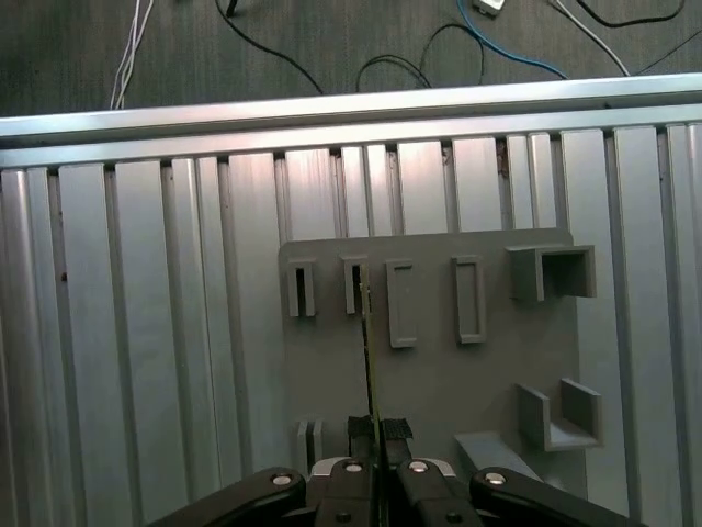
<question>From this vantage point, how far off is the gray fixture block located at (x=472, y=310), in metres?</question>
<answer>approx. 0.293 m</answer>
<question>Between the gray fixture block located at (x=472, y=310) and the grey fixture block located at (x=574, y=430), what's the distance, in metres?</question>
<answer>approx. 0.101 m</answer>
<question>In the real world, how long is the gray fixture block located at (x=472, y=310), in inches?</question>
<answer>approx. 2.3 in</answer>
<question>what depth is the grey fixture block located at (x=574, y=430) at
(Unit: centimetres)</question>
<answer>approx. 28.0 cm</answer>
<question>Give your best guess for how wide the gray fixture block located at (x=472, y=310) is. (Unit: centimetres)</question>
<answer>approx. 1.9 cm</answer>
